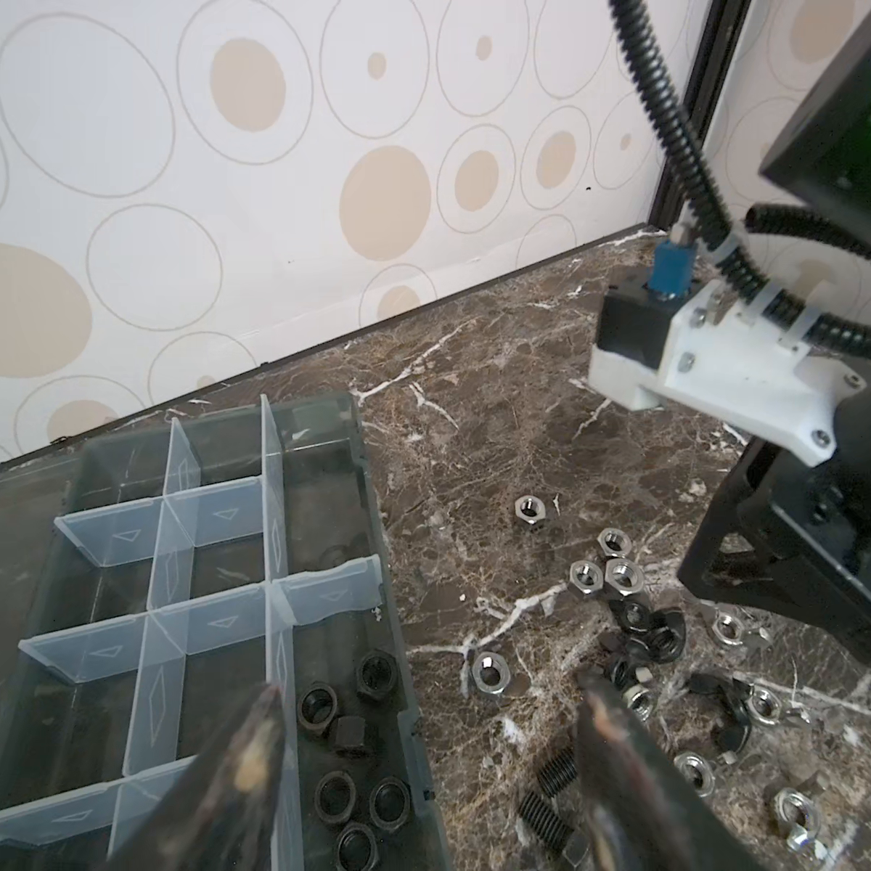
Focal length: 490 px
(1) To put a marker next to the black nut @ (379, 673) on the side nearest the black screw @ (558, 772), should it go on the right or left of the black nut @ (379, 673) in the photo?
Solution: right
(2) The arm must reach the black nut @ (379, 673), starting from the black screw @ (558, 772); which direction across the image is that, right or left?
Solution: left
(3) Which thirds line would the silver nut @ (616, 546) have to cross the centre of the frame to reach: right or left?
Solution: left
